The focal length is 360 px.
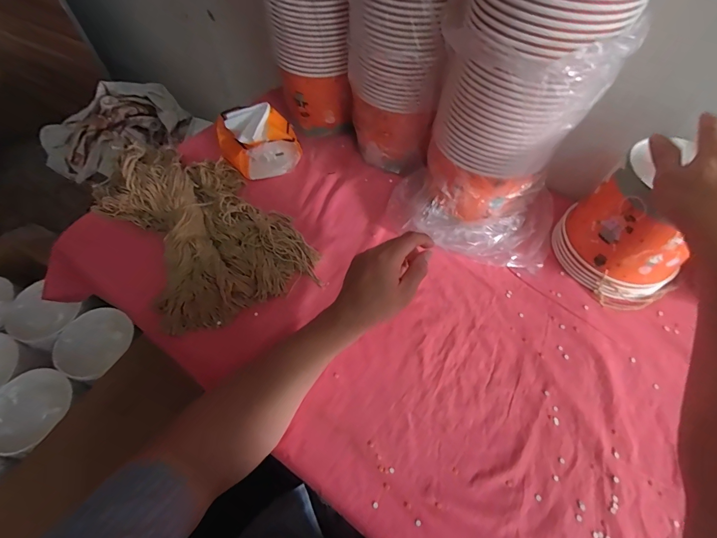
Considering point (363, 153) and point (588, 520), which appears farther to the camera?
point (363, 153)

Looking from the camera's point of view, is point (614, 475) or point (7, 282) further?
point (7, 282)

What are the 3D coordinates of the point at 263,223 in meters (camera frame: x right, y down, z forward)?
(-0.141, -0.068, 0.540)

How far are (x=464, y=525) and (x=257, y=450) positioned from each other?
23.8cm

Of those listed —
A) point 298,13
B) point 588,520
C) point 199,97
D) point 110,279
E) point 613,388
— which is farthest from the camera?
point 199,97

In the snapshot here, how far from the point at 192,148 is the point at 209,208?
0.606 feet

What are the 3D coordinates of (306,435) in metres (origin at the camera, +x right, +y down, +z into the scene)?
(-0.063, 0.200, 0.437)

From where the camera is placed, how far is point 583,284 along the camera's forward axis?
54.6cm

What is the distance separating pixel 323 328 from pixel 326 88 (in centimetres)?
43.3

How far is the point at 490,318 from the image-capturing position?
1.692 feet

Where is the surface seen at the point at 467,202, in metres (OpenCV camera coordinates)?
(0.159, -0.097, 0.527)

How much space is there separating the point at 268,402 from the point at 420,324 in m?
0.227

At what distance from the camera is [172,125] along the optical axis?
1.050 meters

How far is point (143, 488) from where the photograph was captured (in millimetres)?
321

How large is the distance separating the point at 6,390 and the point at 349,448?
80.6 cm

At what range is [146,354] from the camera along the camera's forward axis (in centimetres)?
77.3

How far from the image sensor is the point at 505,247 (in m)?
0.559

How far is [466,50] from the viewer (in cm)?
40.2

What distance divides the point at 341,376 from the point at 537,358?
10.35 inches

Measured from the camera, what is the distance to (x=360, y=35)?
51.4 cm

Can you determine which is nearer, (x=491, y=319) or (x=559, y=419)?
(x=559, y=419)

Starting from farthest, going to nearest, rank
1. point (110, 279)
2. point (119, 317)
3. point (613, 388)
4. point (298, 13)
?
point (119, 317)
point (110, 279)
point (298, 13)
point (613, 388)

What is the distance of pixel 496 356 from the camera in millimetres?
487
